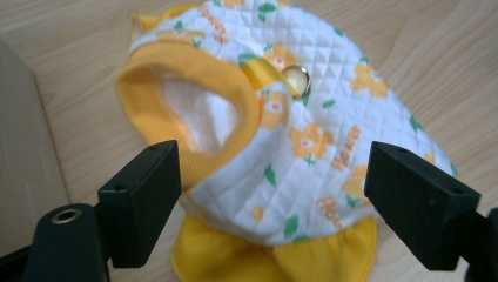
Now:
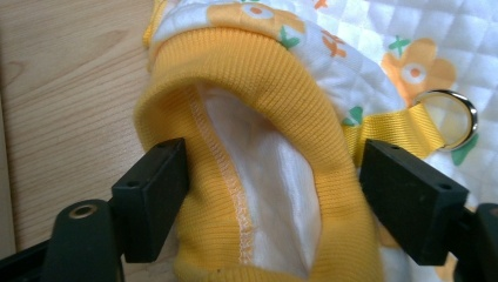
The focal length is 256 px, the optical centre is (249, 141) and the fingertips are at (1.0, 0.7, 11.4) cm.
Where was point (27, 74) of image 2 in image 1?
[56, 99]
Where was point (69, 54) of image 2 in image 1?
[80, 84]
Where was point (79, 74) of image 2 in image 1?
[88, 94]
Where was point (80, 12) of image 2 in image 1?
[84, 60]
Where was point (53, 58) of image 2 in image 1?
[70, 87]
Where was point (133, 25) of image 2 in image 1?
[119, 62]
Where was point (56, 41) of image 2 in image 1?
[71, 78]
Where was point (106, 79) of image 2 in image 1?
[105, 94]
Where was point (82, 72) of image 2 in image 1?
[90, 92]
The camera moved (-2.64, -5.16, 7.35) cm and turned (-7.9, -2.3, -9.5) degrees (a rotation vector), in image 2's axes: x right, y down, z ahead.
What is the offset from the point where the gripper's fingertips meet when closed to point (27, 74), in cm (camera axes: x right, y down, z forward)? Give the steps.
Match in image 1: (56, 99)
Lens distortion: small
With the camera's turn undone = (56, 99) rotated by (7.9, 2.3, 9.5) degrees = (77, 32)
Parallax in x = 77 − 27 = 50 px
Pixels from centre = 77 − 249 = -172 px
Depth = (focal length × move right − pixels from centre × move ahead) / parallax = (256 × (-2.64) − (-172) × 7.35) / 50 = (-675.84 − (-1264.2)) / 50 = 588.36 / 50 = 11.8 cm
Right of the camera = (x − centre x) × depth / focal length = (27 − 249) × 11.8 / 256 = -10.2 cm
Down from the camera = (y − centre y) × depth / focal length = (74 − 141) × 11.8 / 256 = -3.1 cm
From the fingertips = (right, down, depth) − fingertips = (-10.2, -3.1, 11.8) − (1.0, 0.7, 11.4) = (-11.2, -3.8, 0.4) cm
Between the fingers? no
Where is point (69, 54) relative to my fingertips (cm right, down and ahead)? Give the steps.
Match in image 1: (80, 84)
Lens distortion: small
With the camera's turn undone = (80, 84) rotated by (7.9, 2.3, 9.5) degrees = (101, 20)
Parallax in y = 20 − 54 = -34 px
Pixels from centre = 20 − 141 = -121 px
Depth = (focal length × move down − pixels from centre × move ahead) / parallax = (256 × (-5.16) − (-121) × 7.35) / (-34) = (-1320.96 − (-889.35)) / (-34) = -431.61 / (-34) = 12.7 cm
Right of the camera = (x − centre x) × depth / focal length = (69 − 249) × 12.7 / 256 = -8.9 cm
Down from the camera = (y − centre y) × depth / focal length = (54 − 141) × 12.7 / 256 = -4.3 cm
From the fingertips = (right, down, depth) − fingertips = (-8.9, -4.3, 12.7) − (1.0, 0.7, 11.4) = (-9.9, -5.0, 1.3) cm
Between the fingers? no
